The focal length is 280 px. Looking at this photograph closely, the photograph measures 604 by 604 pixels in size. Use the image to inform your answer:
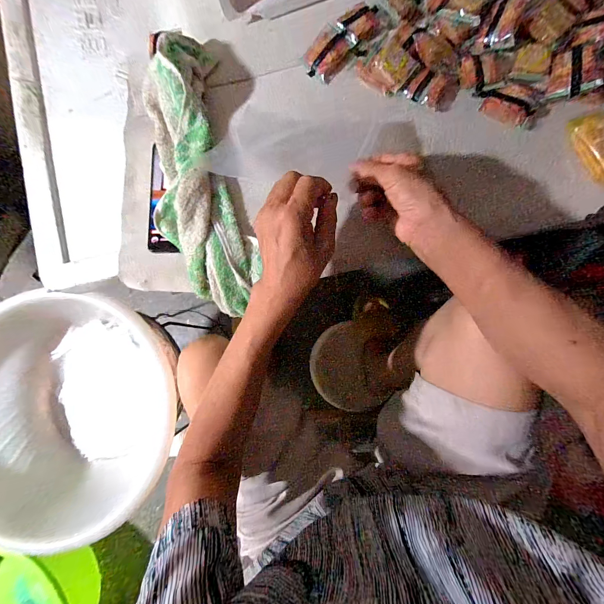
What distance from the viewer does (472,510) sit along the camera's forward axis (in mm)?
264

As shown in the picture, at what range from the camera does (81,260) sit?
0.41 m

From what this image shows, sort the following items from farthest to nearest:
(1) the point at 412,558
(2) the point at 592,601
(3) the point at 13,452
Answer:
1. (3) the point at 13,452
2. (1) the point at 412,558
3. (2) the point at 592,601

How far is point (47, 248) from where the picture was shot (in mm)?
393

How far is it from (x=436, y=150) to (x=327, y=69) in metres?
0.18

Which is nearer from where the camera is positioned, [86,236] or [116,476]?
[86,236]

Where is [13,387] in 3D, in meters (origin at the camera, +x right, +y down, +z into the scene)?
(-0.534, 0.158, 0.526)

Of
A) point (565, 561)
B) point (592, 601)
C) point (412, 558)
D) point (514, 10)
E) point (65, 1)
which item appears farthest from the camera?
point (65, 1)

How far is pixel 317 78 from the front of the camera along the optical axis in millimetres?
387

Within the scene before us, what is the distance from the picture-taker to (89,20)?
17.48 inches

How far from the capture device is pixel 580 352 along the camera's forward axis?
0.780 feet

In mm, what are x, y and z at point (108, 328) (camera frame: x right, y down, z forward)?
(-372, 51, 546)

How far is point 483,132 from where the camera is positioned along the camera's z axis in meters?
0.36

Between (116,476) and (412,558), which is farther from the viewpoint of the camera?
(116,476)

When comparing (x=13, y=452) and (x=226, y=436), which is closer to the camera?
(x=226, y=436)

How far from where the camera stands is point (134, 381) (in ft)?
1.95

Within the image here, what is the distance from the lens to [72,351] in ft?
1.78

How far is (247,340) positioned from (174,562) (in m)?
0.18

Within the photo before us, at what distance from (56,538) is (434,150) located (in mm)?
819

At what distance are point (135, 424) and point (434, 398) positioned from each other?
1.887 feet

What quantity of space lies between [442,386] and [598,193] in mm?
287

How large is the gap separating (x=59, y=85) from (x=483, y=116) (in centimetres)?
61.2

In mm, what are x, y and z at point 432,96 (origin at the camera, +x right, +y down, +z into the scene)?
(163, -258, 357)
